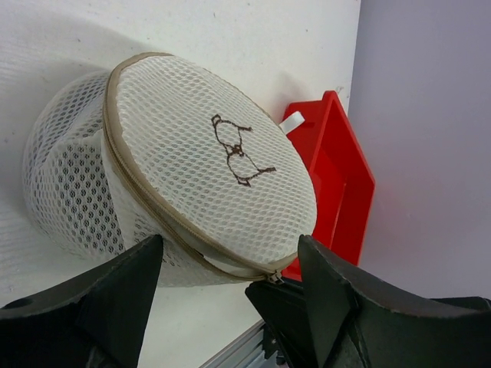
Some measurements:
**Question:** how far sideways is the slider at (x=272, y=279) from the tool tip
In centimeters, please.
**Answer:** right 2.1 cm

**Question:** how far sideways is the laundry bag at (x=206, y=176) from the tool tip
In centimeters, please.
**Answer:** left 1.6 cm

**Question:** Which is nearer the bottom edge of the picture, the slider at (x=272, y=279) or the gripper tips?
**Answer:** the slider at (x=272, y=279)

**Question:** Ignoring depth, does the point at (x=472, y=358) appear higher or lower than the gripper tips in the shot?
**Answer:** lower

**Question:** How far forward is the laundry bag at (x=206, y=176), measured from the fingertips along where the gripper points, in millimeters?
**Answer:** about 35 mm

